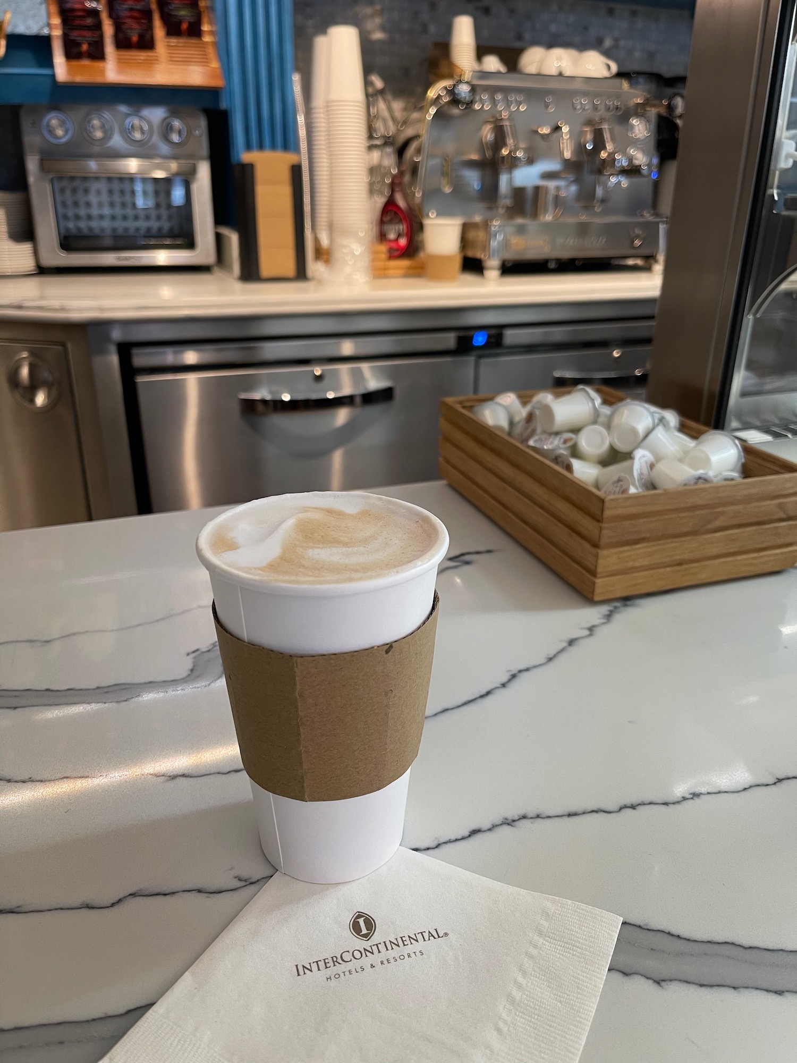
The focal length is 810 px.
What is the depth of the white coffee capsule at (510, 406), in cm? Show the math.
Endpoints: (501, 393), (522, 419)
Real size ≈ 4.0 cm
Size in pixels = sqrt((522 - 501)^2 + (419 - 393)^2) = 33 px
Depth = focal length * real size / size in pixels = 810 * 4.0 / 33 = 98.2 cm
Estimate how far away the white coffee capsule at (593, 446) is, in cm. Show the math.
Endpoints: (594, 424), (594, 463)
Real size ≈ 4.0 cm
Size in pixels = 463 - 424 = 39 px
Depth = focal length * real size / size in pixels = 810 * 4.0 / 39 = 83.1 cm
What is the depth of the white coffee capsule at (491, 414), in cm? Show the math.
Endpoints: (472, 408), (510, 426)
Real size ≈ 4.7 cm
Size in pixels = sqrt((510 - 472)^2 + (426 - 408)^2) = 42 px
Depth = focal length * real size / size in pixels = 810 * 4.7 / 42 = 90.6 cm
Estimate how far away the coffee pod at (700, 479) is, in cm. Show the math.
Endpoints: (680, 483), (717, 479)
Real size ≈ 3.4 cm
Size in pixels = sqrt((717 - 680)^2 + (483 - 479)^2) = 37 px
Depth = focal length * real size / size in pixels = 810 * 3.4 / 37 = 74.4 cm
